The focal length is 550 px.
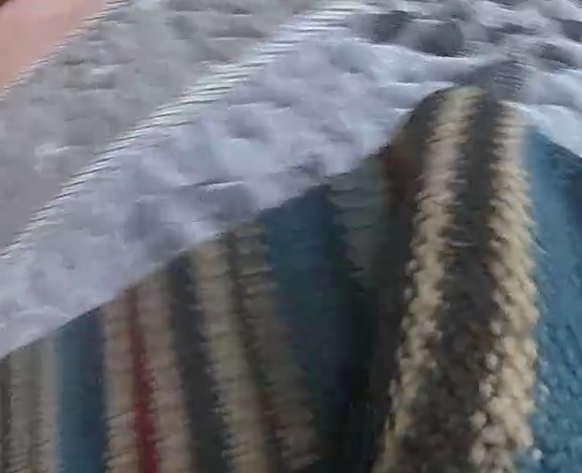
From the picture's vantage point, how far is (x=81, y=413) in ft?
0.604

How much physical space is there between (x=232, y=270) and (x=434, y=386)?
102 mm

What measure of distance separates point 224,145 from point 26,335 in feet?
0.410

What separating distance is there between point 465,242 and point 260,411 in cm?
8.2

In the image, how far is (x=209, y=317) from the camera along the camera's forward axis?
175 millimetres

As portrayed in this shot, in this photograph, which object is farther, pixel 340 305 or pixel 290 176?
pixel 290 176

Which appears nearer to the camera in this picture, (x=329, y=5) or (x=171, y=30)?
(x=329, y=5)

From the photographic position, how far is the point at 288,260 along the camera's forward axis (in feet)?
0.562

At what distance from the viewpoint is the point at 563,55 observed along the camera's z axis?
0.556 ft

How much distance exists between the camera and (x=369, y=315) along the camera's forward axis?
151 millimetres

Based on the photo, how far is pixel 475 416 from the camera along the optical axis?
8.0 cm

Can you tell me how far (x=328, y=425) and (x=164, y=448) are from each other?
0.057 metres

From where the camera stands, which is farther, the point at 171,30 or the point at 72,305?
the point at 171,30

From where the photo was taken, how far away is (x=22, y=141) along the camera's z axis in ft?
0.987

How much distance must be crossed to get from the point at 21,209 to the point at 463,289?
0.827ft

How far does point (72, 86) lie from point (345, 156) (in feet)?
0.653

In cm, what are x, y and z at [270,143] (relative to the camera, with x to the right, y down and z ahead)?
(-0.8, -3.5, 20.8)

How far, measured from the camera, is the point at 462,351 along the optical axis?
0.295ft

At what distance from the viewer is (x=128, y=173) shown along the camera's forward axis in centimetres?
24.0

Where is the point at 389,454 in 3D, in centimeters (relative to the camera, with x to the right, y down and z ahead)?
(1.6, 3.6, 8.5)

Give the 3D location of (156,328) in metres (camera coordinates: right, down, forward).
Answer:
(-0.047, 0.030, 0.183)

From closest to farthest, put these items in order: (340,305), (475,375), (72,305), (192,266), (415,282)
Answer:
(475,375) < (415,282) < (340,305) < (192,266) < (72,305)

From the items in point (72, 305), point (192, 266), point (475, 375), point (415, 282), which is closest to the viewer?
point (475, 375)
